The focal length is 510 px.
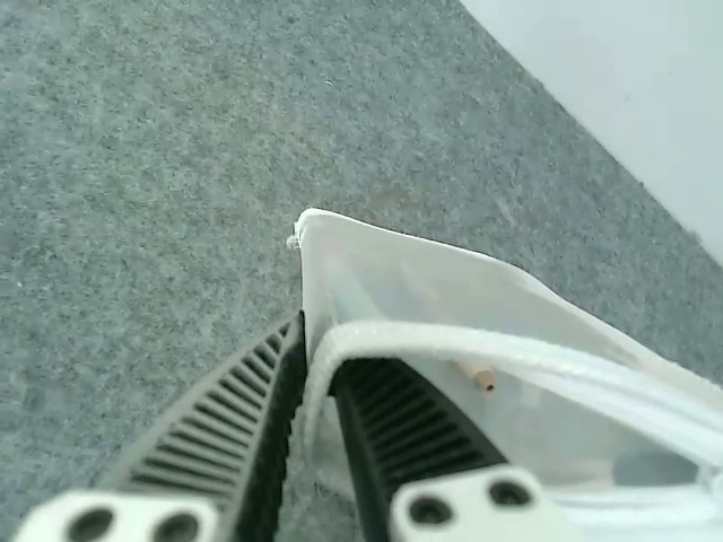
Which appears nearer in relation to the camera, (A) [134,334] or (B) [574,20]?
(A) [134,334]

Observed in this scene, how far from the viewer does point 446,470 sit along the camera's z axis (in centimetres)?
8.5

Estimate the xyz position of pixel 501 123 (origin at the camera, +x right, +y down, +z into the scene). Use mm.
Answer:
(97, -107, 359)

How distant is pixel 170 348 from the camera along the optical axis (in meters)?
0.25

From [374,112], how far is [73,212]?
0.18 meters

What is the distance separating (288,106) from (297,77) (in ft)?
0.08

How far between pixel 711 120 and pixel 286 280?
1.039 feet

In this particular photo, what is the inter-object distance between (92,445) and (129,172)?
0.13 meters

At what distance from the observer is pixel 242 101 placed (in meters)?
0.29

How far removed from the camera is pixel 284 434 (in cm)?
10.7

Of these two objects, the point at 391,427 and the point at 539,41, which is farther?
the point at 539,41

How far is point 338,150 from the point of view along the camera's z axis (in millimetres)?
306

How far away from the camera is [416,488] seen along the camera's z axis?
7.6 centimetres

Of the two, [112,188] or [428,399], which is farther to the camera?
[112,188]

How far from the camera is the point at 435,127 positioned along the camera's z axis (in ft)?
1.11

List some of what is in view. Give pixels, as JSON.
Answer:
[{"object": "white pouch", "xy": [452, 299]}]

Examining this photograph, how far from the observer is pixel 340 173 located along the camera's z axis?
303mm

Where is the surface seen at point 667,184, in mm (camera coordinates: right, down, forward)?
(239, -72, 401)
